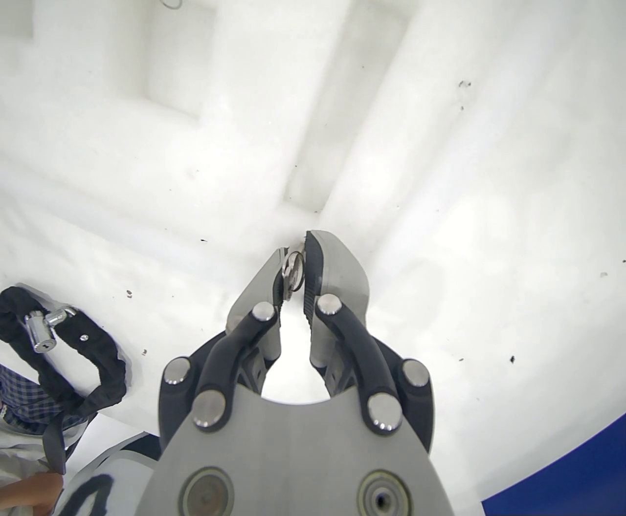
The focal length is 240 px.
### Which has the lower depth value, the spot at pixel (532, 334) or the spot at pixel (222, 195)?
spot at pixel (222, 195)

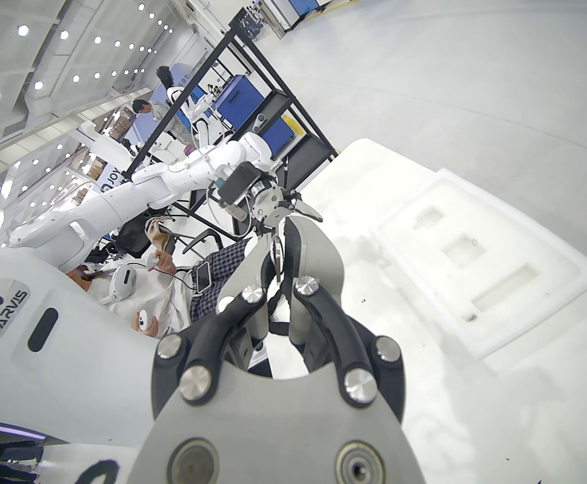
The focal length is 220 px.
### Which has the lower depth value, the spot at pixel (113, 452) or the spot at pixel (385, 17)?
spot at pixel (113, 452)

